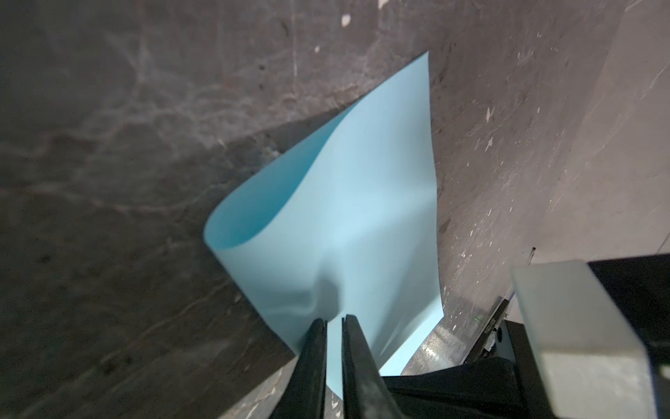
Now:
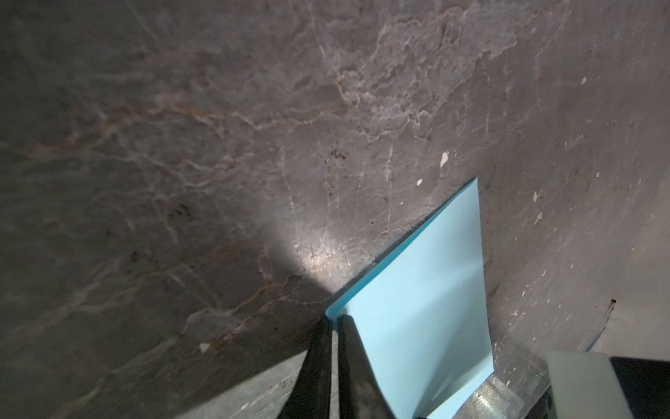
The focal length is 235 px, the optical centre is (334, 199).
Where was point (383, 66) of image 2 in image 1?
out of view
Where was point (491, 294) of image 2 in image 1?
[442, 229]
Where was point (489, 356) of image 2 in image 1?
[438, 300]
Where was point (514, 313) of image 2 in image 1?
[462, 254]
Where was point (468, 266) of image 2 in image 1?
[421, 189]
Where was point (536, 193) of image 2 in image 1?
[489, 110]
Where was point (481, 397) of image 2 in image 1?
[429, 346]
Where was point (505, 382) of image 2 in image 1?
[451, 328]
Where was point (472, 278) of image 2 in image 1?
[425, 206]
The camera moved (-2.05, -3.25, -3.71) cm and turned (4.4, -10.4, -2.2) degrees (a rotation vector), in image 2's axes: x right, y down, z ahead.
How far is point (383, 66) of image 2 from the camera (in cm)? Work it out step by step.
In image 1: out of view, so can't triangulate
Estimated depth: about 7.7 cm
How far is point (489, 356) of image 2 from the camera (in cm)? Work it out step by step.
In image 1: (438, 300)
Lens distortion: small, but non-square pixels can throw off triangulation
Estimated depth: about 20.3 cm
